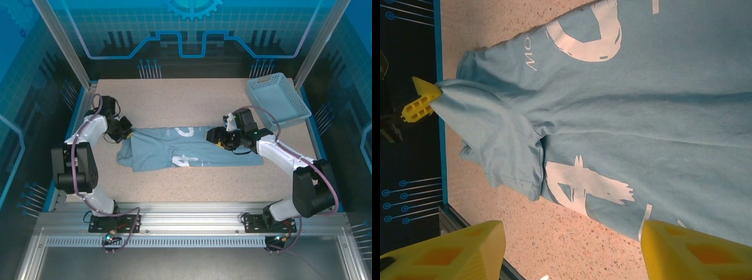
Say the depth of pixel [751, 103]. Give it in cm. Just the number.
14.5
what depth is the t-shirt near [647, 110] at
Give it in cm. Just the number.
19.7
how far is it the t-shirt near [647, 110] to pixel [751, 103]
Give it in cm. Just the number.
7.1
